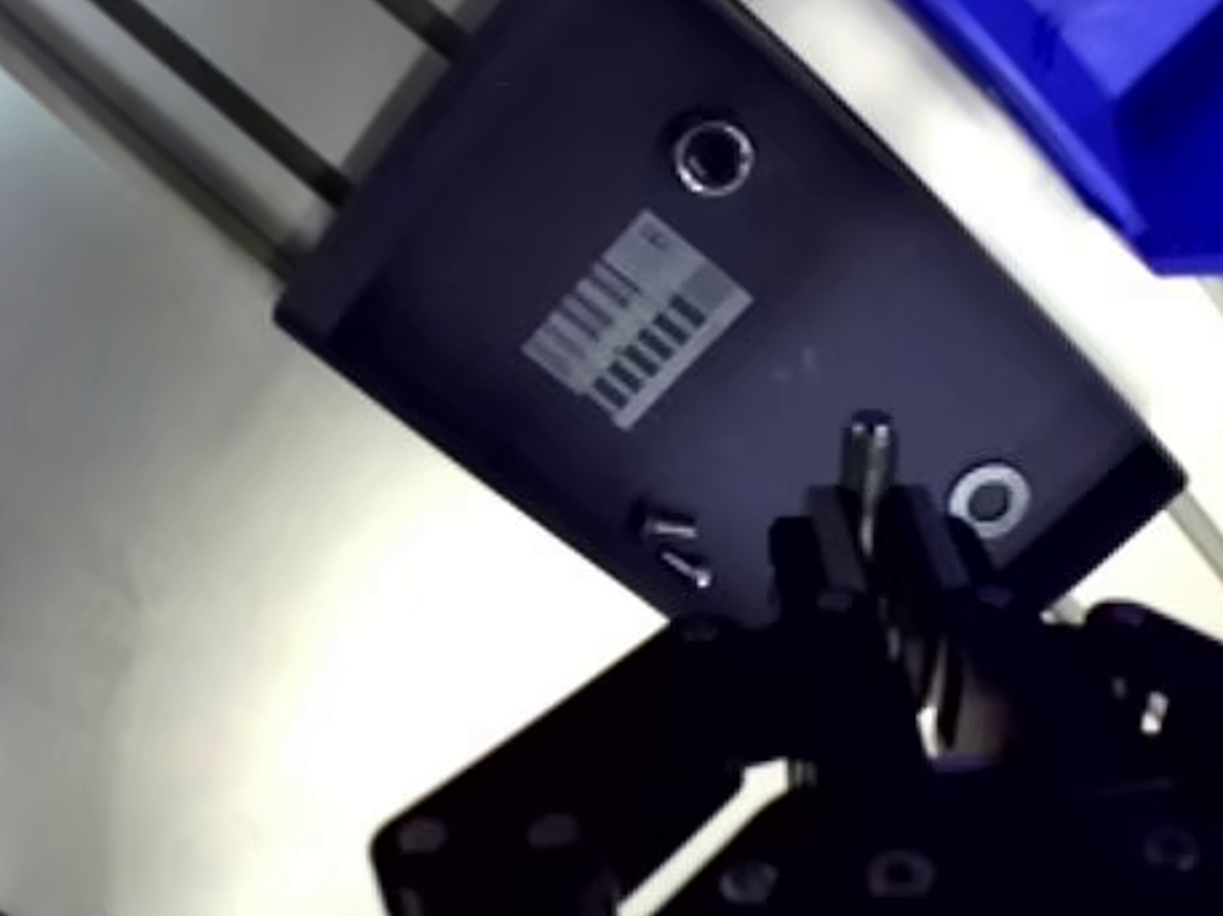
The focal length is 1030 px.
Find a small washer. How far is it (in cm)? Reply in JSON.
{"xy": [989, 482], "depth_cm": 27.8}
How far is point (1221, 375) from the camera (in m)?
0.271
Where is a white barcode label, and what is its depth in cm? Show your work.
Position in the image: (652, 305)
Edge pixels: (573, 391), (699, 253)
Span in pixels = √((699 - 573)² + (391 - 253)²) = 187 px
Physical span ≈ 4.9 cm
Distance = focal length · physical span / span in pixels = 1030 · 4.9 / 187 = 27.0 cm
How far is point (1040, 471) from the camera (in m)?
0.279
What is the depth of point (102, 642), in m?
0.308
